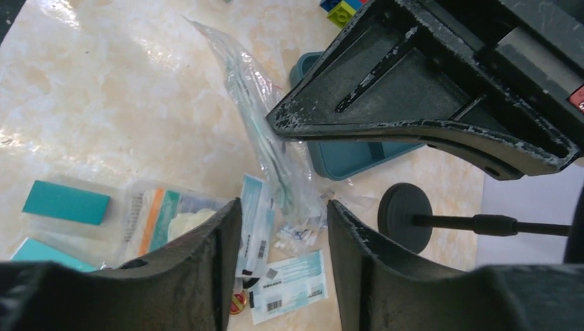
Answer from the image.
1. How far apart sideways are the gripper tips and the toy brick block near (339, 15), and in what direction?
right: 2.7 in
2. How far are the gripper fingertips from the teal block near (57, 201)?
7.5 in
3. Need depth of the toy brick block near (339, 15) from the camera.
15.9 in
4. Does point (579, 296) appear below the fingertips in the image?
yes
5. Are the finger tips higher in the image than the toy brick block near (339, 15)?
no
